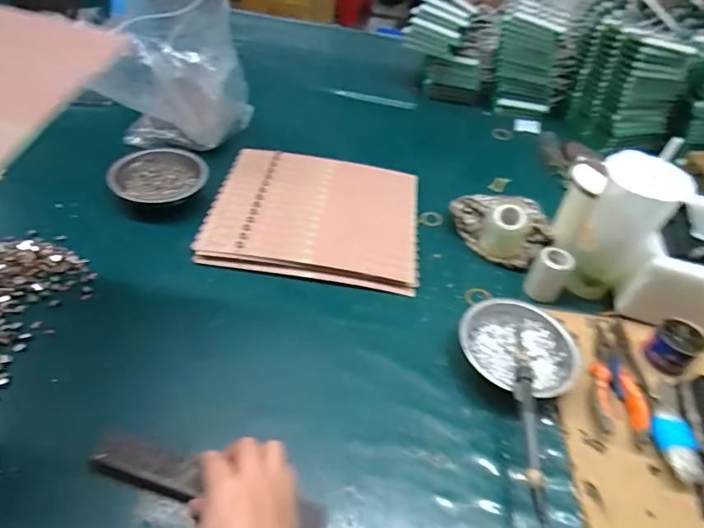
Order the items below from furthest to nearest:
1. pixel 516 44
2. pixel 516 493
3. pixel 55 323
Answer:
pixel 516 44 > pixel 55 323 > pixel 516 493

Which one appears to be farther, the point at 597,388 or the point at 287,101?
the point at 287,101

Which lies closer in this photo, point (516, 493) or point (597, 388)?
point (516, 493)

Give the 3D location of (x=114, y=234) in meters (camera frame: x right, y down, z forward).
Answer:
(-0.309, -0.038, 0.625)

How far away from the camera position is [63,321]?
520 mm

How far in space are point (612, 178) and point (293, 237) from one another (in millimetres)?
392

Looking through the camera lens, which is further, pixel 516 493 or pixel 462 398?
pixel 462 398

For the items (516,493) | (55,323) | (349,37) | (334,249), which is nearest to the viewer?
(516,493)

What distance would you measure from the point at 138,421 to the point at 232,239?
0.255 meters

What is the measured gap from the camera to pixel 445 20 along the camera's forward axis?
92.5 centimetres

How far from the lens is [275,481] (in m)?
0.382

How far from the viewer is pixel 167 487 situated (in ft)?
1.337

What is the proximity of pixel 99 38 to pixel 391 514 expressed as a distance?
18.64 inches

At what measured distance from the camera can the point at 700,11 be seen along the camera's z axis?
980 mm

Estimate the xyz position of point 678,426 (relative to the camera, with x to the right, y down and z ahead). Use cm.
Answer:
(33.1, 16.5, 48.8)

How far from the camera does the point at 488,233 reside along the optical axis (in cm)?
68.9

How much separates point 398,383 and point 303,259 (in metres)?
0.200

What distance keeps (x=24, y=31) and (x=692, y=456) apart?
0.713 metres

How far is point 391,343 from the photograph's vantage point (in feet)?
1.820

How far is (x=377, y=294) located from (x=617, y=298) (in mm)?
312

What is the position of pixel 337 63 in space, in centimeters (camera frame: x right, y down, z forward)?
(-3.1, -42.7, 102.4)

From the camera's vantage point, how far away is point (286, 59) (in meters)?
1.046

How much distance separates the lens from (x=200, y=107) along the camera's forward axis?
70.2 centimetres
